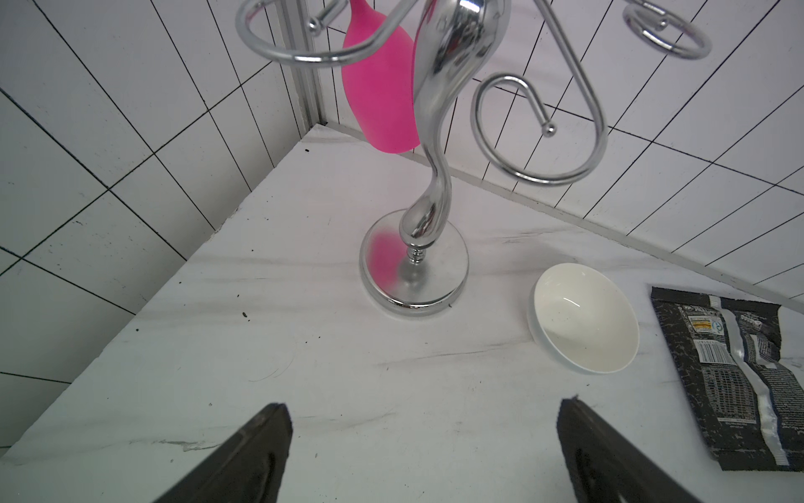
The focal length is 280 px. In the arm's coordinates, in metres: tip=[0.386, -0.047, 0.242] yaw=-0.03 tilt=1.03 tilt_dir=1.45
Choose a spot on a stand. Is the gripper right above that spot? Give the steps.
Stand: at (413, 279)
Going straight down, the gripper lands at: (383, 431)
Gap right in the image ≈ 0.028 m
Gap up in the image ≈ 0.155 m
Image right, in the arm's axes = (cos(yaw), sin(yaw)) = (cos(-0.03), sin(-0.03)) = (1.000, -0.030)
Image up, in the arm's axes = (-sin(yaw), cos(yaw)) = (0.030, 1.000)
Move = gap right · image right + gap up · image up = 0.028 · (1.000, -0.030) + 0.155 · (0.030, 1.000) = (0.033, 0.154) m
New position = tip + move = (0.386, -0.047) + (0.033, 0.154) = (0.419, 0.107) m
Length of the move = √(0.033² + 0.154²) = 0.157 m
Lined up (within 0.02 m)? 0.157 ≥ 0.02, so no
